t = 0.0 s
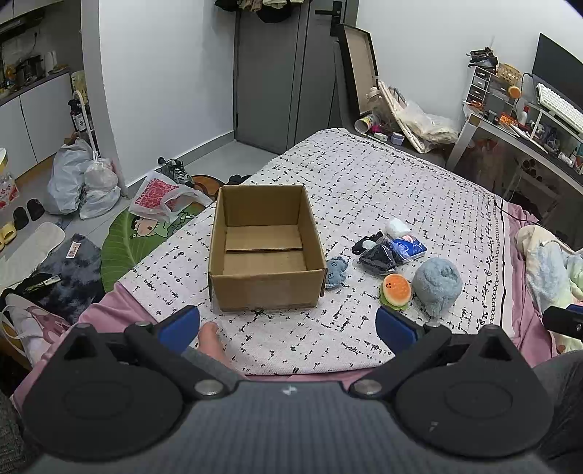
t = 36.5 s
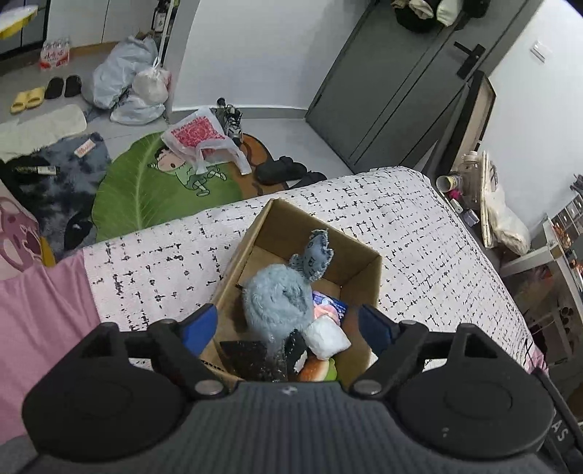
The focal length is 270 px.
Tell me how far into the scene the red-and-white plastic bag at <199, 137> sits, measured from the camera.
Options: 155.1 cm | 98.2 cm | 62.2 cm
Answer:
98.2 cm
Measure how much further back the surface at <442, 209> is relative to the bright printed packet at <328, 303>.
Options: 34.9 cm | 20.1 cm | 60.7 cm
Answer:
34.9 cm
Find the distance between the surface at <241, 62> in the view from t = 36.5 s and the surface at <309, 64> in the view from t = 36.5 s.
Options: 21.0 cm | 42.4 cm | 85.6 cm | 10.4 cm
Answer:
42.4 cm
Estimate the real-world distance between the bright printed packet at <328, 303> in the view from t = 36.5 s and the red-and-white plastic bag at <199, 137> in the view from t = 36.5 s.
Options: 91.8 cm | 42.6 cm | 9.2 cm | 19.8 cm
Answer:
91.8 cm
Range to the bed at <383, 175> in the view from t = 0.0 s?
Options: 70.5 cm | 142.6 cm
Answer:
70.5 cm
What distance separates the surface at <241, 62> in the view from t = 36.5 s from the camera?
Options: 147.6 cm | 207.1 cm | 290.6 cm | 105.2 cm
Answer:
105.2 cm
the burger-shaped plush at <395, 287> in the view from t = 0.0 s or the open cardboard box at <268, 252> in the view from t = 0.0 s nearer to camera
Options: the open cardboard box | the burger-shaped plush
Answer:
the burger-shaped plush
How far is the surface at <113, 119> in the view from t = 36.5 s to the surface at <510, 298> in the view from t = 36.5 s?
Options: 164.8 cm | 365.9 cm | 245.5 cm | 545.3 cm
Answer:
164.8 cm
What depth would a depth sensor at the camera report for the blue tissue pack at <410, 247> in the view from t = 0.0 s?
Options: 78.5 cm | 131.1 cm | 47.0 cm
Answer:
47.0 cm
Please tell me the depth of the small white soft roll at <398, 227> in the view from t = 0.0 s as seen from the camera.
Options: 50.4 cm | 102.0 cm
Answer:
50.4 cm
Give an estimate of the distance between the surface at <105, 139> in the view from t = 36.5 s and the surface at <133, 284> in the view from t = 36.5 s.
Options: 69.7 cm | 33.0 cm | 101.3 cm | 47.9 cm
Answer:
101.3 cm
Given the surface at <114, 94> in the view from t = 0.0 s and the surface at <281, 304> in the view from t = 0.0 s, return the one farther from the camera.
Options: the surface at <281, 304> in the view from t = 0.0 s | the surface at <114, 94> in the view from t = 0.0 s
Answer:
the surface at <114, 94> in the view from t = 0.0 s
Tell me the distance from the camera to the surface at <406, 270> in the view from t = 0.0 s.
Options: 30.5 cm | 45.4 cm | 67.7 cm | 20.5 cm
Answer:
45.4 cm
